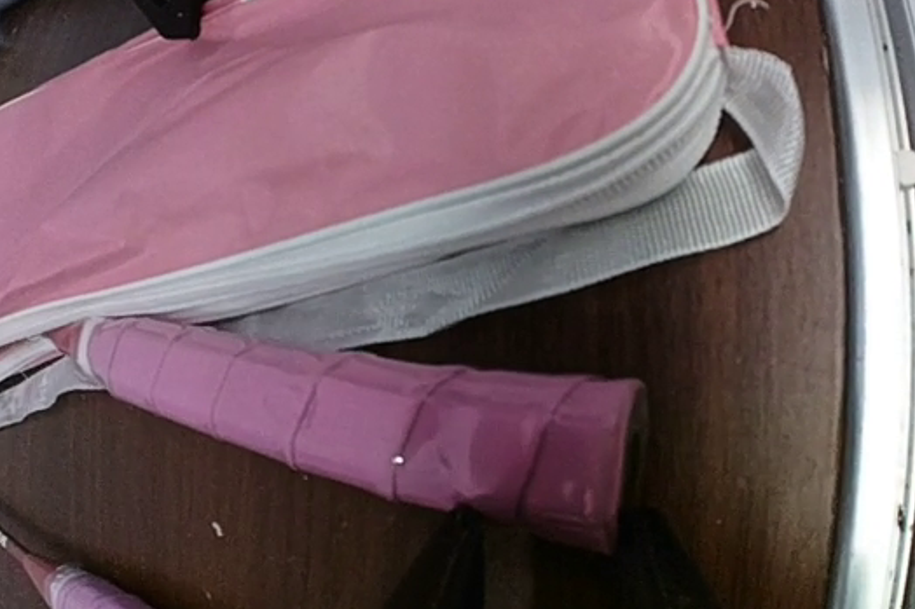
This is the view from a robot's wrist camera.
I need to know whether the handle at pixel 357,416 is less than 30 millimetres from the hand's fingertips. no
